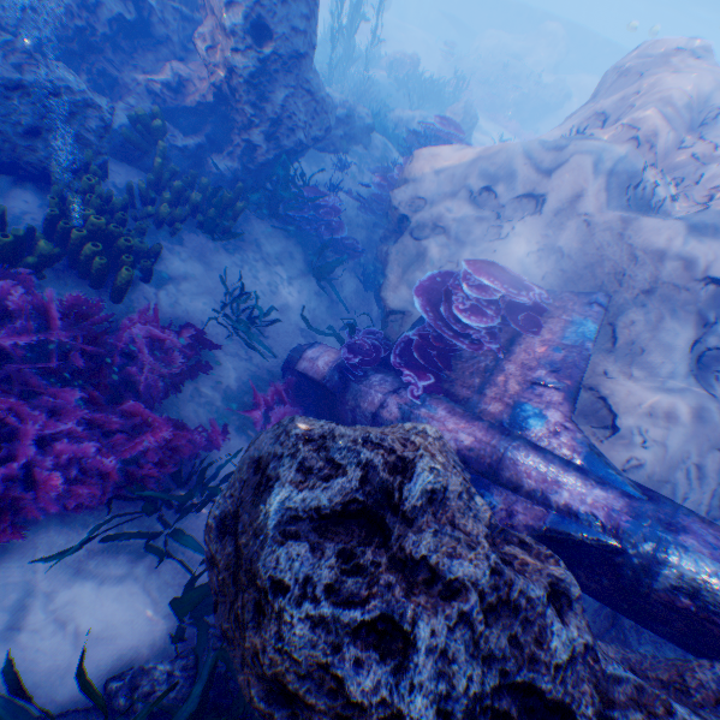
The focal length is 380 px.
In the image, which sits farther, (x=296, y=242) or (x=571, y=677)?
(x=296, y=242)

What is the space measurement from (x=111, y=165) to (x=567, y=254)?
25.9 ft

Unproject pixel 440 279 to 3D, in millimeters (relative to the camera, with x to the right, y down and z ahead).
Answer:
(1193, -1191, 5723)

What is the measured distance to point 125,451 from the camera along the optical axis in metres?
3.97

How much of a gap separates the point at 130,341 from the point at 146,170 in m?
4.01

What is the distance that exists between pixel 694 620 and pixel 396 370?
377 cm

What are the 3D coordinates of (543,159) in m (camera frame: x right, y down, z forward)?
(3.17, -3.46, 6.68)

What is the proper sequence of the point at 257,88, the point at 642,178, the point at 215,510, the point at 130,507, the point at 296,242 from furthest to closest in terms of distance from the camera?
the point at 296,242
the point at 257,88
the point at 642,178
the point at 130,507
the point at 215,510

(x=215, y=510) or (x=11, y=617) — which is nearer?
(x=215, y=510)

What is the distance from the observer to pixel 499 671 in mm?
1785

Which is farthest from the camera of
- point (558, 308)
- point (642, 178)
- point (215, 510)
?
point (642, 178)

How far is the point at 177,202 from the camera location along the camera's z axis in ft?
21.9

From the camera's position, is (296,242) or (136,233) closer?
(136,233)

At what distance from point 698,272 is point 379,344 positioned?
434cm

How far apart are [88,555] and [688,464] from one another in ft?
21.9

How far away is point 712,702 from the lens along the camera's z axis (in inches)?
79.3

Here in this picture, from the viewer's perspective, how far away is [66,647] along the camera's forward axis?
3022 mm

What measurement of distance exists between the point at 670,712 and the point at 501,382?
3.09m

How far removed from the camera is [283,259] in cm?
805

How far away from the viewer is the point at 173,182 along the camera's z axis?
6.71 meters

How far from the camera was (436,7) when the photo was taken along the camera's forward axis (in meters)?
39.2

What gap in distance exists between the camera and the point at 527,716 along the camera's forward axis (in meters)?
1.72

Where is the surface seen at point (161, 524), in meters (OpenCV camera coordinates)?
(-2.17, 1.80, 4.18)
